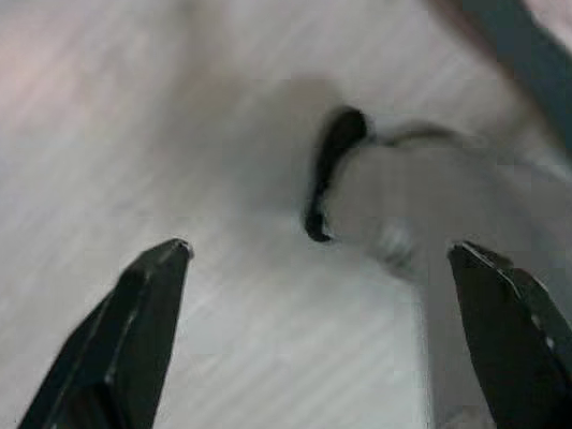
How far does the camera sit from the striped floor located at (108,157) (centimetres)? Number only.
61.1
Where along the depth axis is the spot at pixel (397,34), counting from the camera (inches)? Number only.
22.7
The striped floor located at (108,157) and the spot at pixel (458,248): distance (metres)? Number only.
0.584
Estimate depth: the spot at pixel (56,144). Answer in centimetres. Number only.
61.0
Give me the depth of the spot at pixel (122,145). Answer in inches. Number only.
23.9
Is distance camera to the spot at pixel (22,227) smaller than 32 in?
Yes
